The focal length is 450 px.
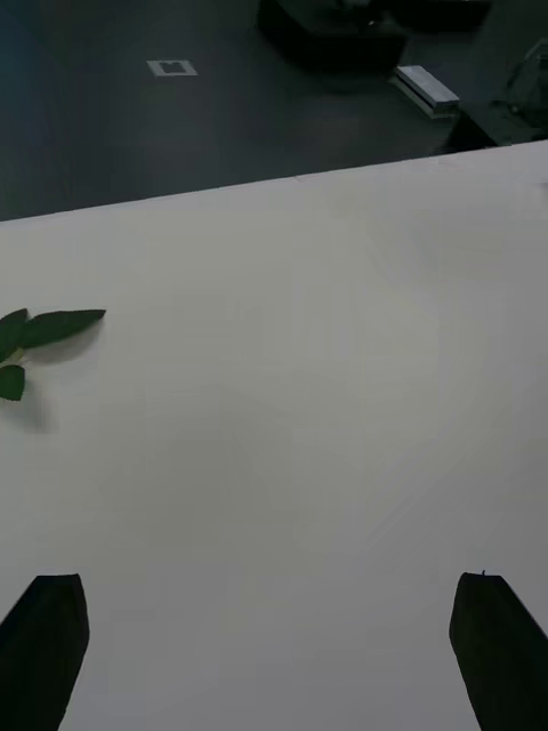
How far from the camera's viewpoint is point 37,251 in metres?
0.422

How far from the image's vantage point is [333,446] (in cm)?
37.0

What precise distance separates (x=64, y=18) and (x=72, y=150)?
3.770ft

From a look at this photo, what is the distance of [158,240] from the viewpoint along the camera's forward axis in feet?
1.512

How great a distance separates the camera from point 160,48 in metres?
2.309

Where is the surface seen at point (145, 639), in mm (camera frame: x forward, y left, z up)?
(272, 77, -168)

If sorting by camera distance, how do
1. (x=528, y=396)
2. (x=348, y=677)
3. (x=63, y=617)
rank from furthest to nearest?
1. (x=528, y=396)
2. (x=348, y=677)
3. (x=63, y=617)

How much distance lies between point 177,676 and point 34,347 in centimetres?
26.3

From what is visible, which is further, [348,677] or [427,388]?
[427,388]

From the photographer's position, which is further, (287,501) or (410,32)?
(410,32)

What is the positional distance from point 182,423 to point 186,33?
2.846m

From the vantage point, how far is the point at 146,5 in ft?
8.386

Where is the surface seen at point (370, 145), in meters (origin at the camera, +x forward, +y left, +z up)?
(2.190, -0.486, 1.086)

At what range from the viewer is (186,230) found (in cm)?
47.8

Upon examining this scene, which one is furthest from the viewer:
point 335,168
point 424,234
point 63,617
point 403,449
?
point 335,168

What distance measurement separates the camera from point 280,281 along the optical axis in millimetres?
462

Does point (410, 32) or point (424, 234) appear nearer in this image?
point (424, 234)

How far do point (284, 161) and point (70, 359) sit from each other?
6.108 feet

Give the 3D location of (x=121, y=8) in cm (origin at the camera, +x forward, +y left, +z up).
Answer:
(248.2, 84.1, 200.7)

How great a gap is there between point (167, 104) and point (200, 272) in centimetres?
198.3

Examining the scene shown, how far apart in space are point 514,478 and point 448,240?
1.011ft

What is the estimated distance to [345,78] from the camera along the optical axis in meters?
2.519

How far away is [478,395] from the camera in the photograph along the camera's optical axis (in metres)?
0.430
